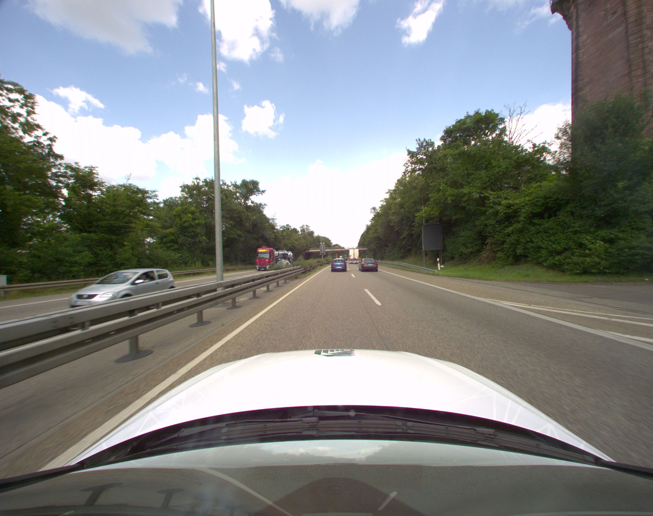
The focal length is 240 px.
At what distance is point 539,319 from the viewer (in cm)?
592

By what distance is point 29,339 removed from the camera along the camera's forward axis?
2.67 m

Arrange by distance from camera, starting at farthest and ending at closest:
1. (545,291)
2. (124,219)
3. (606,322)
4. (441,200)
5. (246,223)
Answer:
(246,223), (124,219), (441,200), (545,291), (606,322)

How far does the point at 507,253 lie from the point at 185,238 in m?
35.8

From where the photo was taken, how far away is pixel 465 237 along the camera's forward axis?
21.4 m

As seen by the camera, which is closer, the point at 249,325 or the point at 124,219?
the point at 249,325

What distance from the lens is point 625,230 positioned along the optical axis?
1056 centimetres

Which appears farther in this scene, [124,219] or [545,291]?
[124,219]

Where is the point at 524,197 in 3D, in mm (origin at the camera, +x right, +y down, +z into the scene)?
(12356, -3715, 15629)

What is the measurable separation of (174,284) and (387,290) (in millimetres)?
10146

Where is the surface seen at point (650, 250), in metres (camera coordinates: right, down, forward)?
(12.30, -0.25, 9.40)

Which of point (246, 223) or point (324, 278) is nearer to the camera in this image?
point (324, 278)

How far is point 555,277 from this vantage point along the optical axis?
11.8 metres

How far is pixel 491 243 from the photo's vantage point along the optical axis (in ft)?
60.7

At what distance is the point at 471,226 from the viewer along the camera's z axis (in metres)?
21.5

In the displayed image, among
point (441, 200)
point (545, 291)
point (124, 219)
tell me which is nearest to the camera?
point (545, 291)

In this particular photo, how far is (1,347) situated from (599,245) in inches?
669

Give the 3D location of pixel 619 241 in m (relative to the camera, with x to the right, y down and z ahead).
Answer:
(12.37, -0.65, 10.46)

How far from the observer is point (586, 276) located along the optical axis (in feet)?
36.0

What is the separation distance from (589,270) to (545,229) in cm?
299

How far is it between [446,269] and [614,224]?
12.3m

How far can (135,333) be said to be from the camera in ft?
12.2

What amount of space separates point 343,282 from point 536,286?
32.9ft
